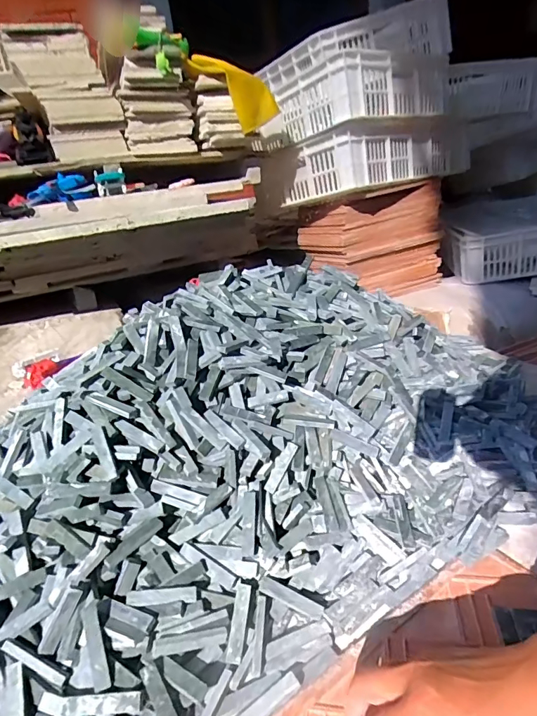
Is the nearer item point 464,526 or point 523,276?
point 464,526

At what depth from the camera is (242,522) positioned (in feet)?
1.501

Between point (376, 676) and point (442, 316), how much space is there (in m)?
1.001

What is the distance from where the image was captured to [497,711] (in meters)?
0.269

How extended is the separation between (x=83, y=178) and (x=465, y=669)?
0.943m

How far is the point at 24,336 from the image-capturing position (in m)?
0.980

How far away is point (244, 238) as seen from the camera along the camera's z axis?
112.5 centimetres

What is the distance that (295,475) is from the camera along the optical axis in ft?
1.728

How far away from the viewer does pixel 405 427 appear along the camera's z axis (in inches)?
22.68

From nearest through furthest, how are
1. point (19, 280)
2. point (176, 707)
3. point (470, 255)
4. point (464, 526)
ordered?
1. point (176, 707)
2. point (464, 526)
3. point (19, 280)
4. point (470, 255)

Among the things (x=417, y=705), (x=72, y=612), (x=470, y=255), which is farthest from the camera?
(x=470, y=255)

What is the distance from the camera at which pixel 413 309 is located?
3.989 feet

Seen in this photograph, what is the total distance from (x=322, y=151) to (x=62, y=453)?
958 mm

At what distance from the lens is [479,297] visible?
4.340 feet

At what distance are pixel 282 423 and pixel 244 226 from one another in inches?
26.36

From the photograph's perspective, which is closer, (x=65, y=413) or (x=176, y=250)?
(x=65, y=413)

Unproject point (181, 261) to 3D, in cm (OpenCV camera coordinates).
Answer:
(-21.9, -24.4, 112.6)

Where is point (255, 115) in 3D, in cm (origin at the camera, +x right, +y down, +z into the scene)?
(-2.8, -52.4, 96.5)

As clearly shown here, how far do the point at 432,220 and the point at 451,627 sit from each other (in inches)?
49.02

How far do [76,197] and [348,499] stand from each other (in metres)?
0.705

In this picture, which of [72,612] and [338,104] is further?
[338,104]

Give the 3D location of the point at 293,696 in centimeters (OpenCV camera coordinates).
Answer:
(2.0, 27.5, 36.2)

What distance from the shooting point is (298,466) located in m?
0.520
